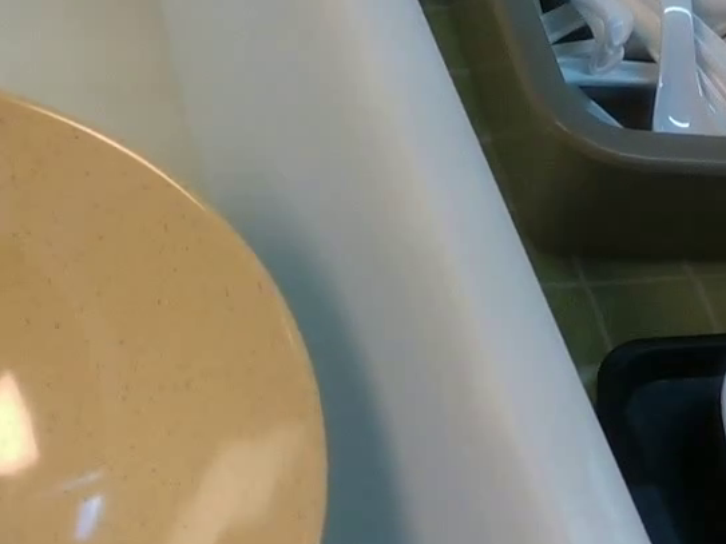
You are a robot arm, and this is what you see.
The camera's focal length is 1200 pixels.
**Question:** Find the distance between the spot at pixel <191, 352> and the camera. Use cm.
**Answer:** 31.5 centimeters

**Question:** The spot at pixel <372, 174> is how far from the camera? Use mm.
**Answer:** 309 millimeters

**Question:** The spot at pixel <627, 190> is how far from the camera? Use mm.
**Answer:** 419 millimeters

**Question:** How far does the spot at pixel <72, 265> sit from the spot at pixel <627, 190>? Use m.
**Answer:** 0.193 meters

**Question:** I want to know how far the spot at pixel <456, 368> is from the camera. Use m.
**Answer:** 0.267 meters

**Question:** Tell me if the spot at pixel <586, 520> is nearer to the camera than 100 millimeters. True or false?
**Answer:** False

